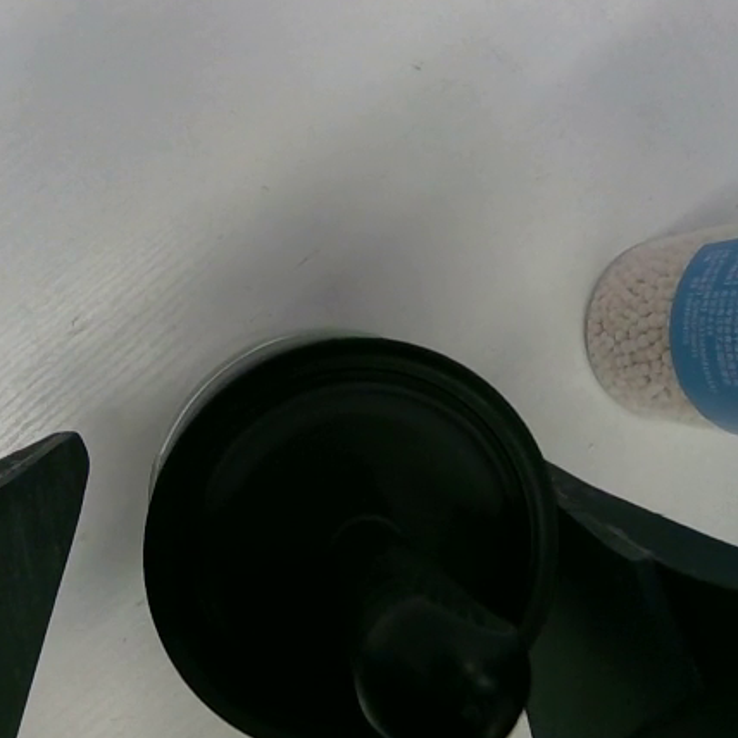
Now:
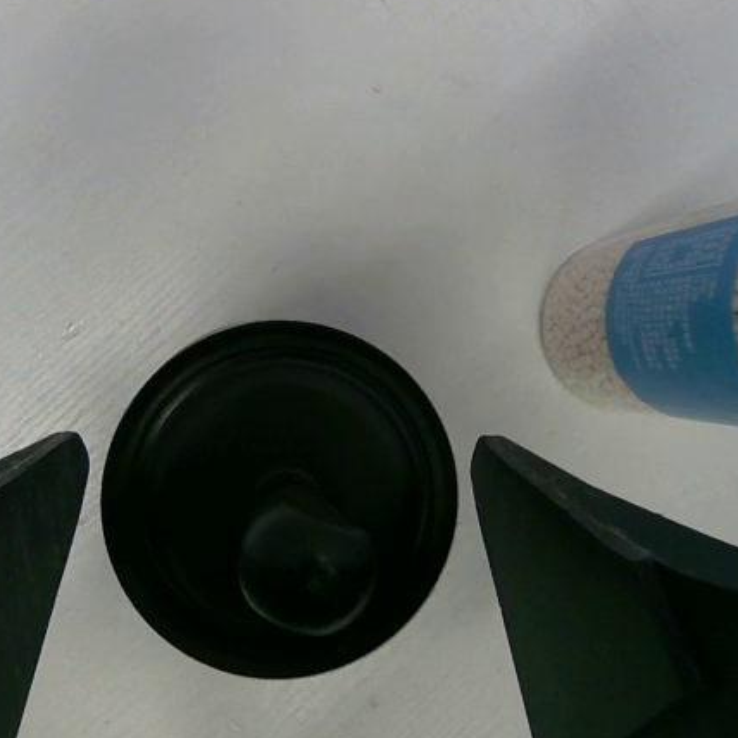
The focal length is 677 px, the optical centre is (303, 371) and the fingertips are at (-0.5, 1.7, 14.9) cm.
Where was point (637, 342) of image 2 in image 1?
[711, 355]
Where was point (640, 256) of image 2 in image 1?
[716, 260]
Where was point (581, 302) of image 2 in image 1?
[638, 307]
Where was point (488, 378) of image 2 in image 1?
[526, 386]
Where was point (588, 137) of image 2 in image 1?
[643, 126]
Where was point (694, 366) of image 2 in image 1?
out of view
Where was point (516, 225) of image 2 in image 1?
[563, 220]
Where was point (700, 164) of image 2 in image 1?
out of view
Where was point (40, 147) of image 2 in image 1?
[43, 120]
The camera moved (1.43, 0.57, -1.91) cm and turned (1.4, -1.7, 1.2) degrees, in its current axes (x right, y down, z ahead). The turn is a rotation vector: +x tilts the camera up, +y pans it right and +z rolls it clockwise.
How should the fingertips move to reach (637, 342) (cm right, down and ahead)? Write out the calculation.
Match in image 1: (711, 355)
Lens distortion: small
Corrected for the turn = (711, 355) rotated by (-1.4, 1.7, -1.2) degrees = (738, 362)
Parallax in x = 738 - 637 = 101 px
Pixels from centre = 738 - 303 = 435 px
Depth = (focal length * move right - pixels from centre * move ahead) / parallax = (677 * 1.43 - 435 * (-1.91)) / 101 = (968.11 - (-830.85)) / 101 = 1798.96 / 101 = 17.8 cm
Right of the camera = (x - centre x) * depth / focal length = (637 - 303) * 17.8 / 677 = 8.8 cm
Down from the camera = (y - centre y) * depth / focal length = (342 - 371) * 17.8 / 677 = -0.8 cm
From the fingertips = (right, down, depth) - fingertips = (8.8, -0.8, 17.8) - (-0.5, 1.7, 14.9) = (9.3, -2.5, 2.9) cm
Would the fingertips close on that exact spot? no
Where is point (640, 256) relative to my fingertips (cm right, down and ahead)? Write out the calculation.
Match in image 1: (716, 260)
Lens distortion: small
Corrected for the turn = (716, 260) rotated by (-1.4, 1.7, -1.2) degrees = (740, 266)
Parallax in x = 740 - 640 = 100 px
Pixels from centre = 740 - 303 = 437 px
Depth = (focal length * move right - pixels from centre * move ahead) / parallax = (677 * 1.43 - 437 * (-1.91)) / 100 = (968.11 - (-834.67)) / 100 = 1802.78 / 100 = 18.0 cm
Right of the camera = (x - centre x) * depth / focal length = (640 - 303) * 18.0 / 677 = 9.0 cm
Down from the camera = (y - centre y) * depth / focal length = (256 - 371) * 18.0 / 677 = -3.1 cm
From the fingertips = (right, down, depth) - fingertips = (9.0, -3.1, 18.0) - (-0.5, 1.7, 14.9) = (9.5, -4.8, 3.1) cm
Would the fingertips close on that exact spot? no
